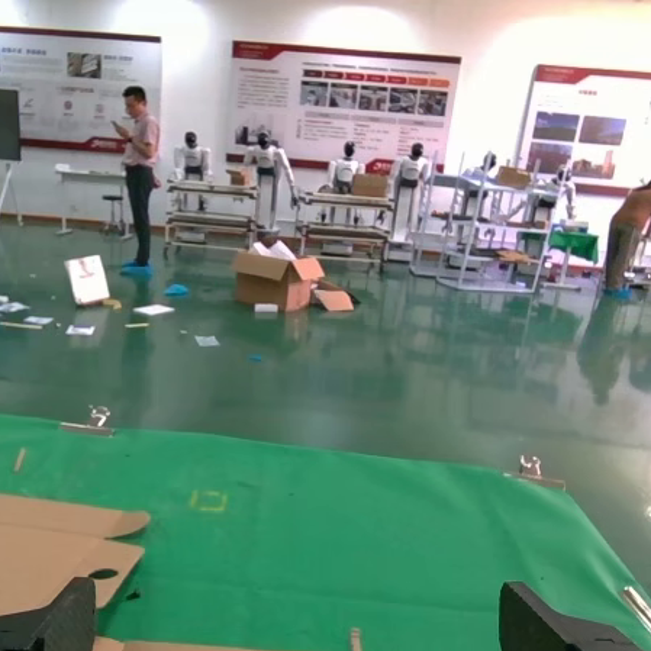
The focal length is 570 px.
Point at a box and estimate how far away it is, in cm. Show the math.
Position in the image: (266, 279)
Edges: (236, 278), (310, 285)
Size in pixels = sqrt((310 - 236)^2 + (285 - 278)^2) = 74 px
Physical size ≈ 58.6 cm
Distance = focal length * physical size / size in pixels = 570 * 58.6 / 74 = 451.4 cm
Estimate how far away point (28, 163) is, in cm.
607.9
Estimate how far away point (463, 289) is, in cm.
515.0
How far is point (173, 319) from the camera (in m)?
4.094
